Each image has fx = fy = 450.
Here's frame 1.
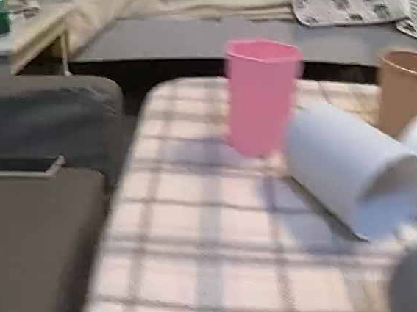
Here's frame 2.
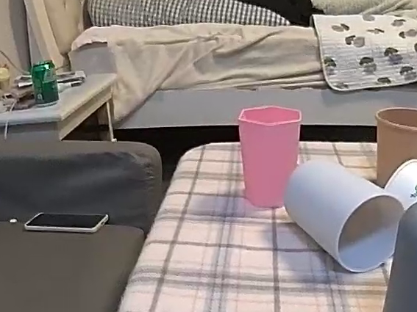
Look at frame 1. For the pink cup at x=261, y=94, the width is 6 centimetres.
